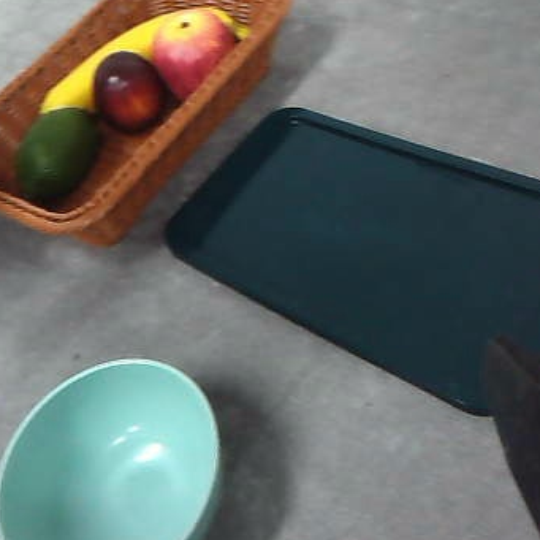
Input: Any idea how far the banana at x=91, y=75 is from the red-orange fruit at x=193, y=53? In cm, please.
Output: Approx. 9.9 cm.
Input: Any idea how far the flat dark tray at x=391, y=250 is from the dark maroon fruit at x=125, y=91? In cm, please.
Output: Approx. 24.5 cm.
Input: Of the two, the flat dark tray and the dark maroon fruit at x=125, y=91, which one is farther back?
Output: The dark maroon fruit.
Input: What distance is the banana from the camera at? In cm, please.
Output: Approx. 60.8 cm.
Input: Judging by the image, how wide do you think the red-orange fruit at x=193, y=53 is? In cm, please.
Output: Approx. 6.8 cm.
